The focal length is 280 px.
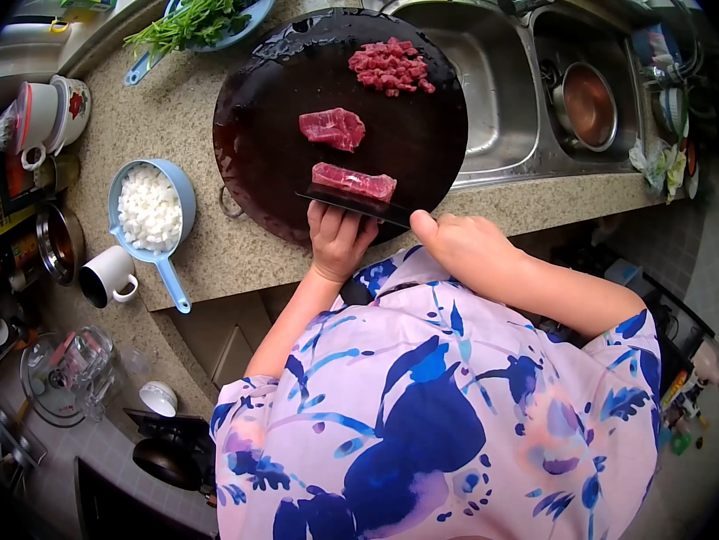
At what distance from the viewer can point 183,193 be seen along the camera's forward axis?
0.35 m

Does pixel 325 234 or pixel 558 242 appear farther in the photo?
pixel 558 242

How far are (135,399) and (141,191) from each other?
0.77m

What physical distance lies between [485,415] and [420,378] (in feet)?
0.19

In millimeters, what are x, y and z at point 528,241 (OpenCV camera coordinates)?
(1377, -227, 1950)

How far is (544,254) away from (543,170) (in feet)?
5.65

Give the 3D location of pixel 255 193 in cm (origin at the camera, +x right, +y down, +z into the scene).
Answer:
(-15.2, -11.1, 37.5)

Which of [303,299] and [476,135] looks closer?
[303,299]

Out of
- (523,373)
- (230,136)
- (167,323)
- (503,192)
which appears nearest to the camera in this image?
(523,373)

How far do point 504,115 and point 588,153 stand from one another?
0.38 m

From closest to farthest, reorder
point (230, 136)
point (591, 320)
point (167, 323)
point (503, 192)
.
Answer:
1. point (591, 320)
2. point (230, 136)
3. point (503, 192)
4. point (167, 323)

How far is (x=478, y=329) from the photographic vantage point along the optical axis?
20.8 centimetres

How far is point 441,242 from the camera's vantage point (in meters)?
0.28

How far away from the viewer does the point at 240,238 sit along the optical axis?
0.45 meters

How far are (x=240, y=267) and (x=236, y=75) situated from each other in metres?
0.33

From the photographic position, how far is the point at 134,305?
0.49 m

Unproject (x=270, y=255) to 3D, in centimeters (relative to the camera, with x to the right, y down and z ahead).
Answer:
(-15.5, -2.4, 46.4)

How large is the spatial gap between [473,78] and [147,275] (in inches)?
33.48

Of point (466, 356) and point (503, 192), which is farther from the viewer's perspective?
point (503, 192)

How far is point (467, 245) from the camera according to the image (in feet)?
0.88

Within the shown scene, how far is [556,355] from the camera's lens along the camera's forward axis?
0.22 m

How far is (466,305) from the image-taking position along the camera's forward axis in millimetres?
245

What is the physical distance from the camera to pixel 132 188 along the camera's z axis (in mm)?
322
